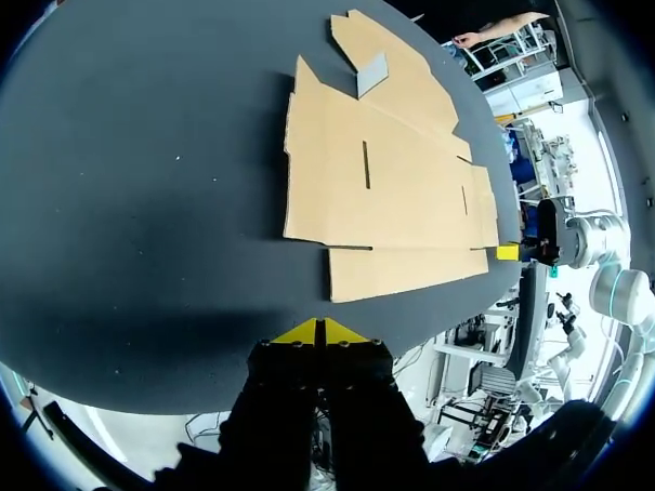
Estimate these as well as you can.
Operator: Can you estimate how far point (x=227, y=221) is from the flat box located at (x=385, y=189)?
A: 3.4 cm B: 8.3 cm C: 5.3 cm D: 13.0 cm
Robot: D: 13.0 cm
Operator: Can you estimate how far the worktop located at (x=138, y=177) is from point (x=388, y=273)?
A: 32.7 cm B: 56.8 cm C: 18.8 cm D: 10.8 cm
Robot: C: 18.8 cm
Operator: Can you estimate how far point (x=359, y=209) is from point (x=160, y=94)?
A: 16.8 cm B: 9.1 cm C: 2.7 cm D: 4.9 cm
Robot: A: 16.8 cm
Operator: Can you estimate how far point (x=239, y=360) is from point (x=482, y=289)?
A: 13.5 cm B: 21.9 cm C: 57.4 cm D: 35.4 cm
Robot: D: 35.4 cm
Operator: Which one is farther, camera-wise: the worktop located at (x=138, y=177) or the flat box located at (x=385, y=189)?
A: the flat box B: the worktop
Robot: A: the flat box
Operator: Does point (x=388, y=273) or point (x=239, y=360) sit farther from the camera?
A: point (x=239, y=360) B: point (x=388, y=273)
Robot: B: point (x=388, y=273)
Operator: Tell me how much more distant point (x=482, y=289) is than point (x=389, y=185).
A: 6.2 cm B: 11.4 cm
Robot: B: 11.4 cm
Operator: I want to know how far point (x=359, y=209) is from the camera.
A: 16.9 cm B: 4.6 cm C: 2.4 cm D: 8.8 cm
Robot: A: 16.9 cm
